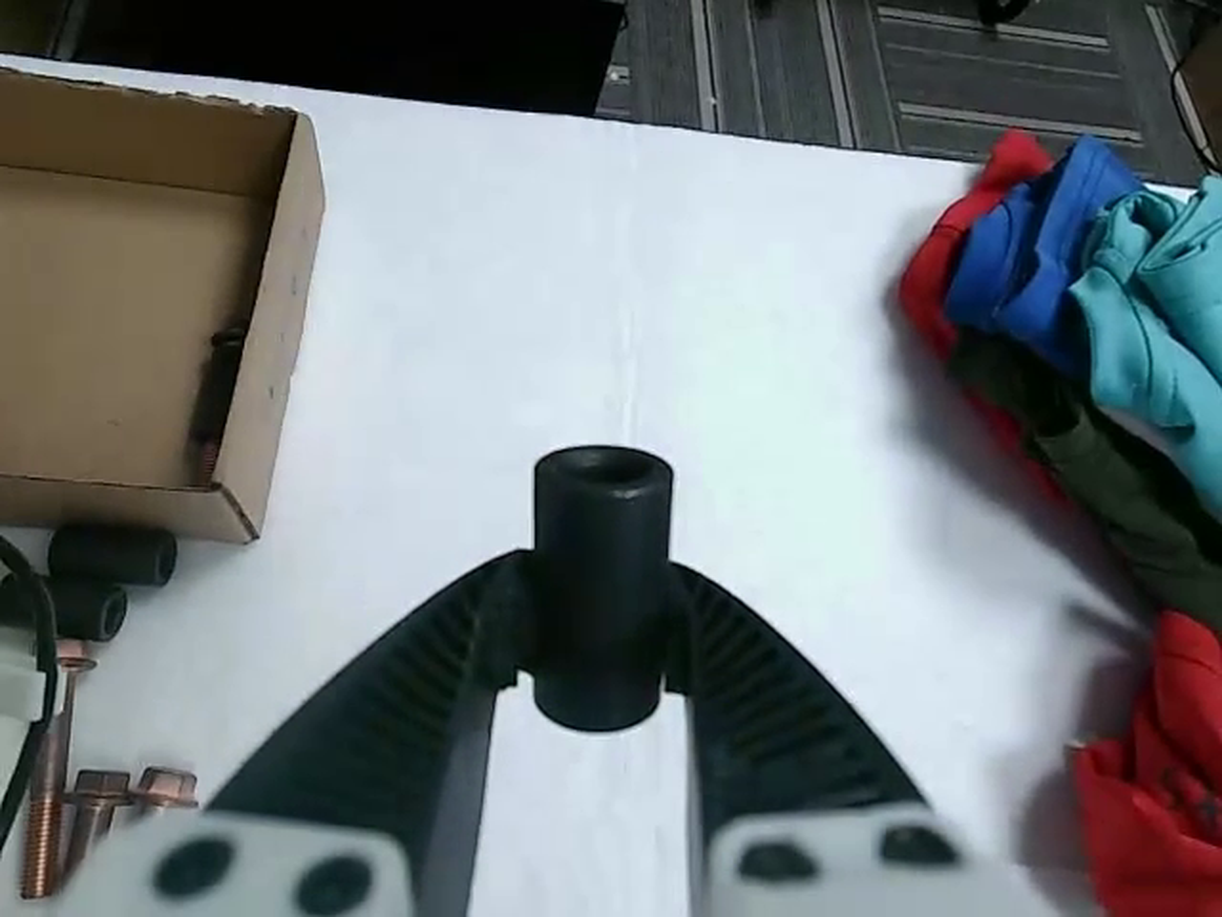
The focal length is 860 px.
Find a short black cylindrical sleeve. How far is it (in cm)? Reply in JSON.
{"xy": [602, 583], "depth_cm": 12.5}
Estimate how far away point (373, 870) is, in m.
0.074
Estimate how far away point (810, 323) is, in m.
0.388
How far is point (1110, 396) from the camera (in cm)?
29.5
